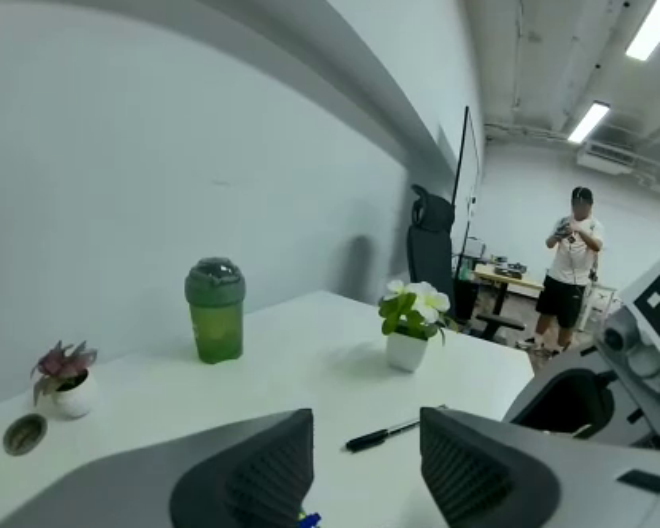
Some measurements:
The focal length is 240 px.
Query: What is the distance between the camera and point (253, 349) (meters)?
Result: 0.401 meters
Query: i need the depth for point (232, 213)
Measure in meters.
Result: 0.557 meters
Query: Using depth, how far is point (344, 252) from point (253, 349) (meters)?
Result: 0.646 meters
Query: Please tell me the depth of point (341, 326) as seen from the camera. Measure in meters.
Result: 0.521 meters
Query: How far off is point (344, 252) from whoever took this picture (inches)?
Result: 38.8 inches
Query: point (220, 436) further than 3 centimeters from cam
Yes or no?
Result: Yes
